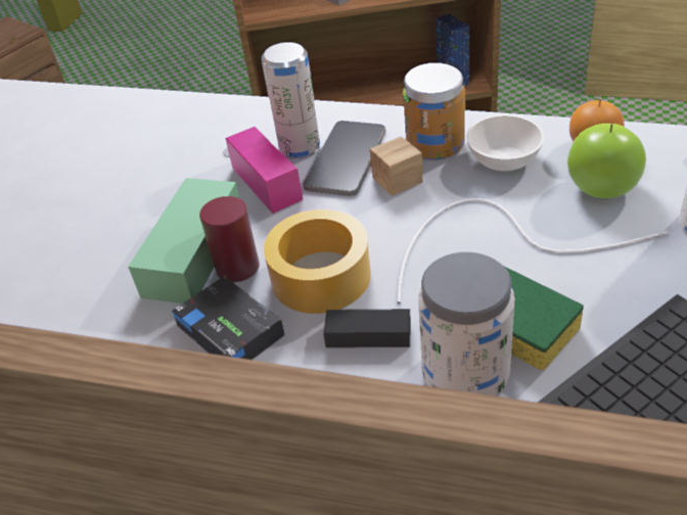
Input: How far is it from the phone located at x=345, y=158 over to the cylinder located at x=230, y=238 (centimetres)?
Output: 22.8
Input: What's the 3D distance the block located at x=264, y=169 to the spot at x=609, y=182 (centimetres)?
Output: 37.9
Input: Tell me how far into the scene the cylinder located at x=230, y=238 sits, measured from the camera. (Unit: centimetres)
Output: 80.7
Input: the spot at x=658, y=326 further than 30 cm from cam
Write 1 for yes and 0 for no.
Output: 1
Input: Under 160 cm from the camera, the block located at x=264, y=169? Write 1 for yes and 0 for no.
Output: 1
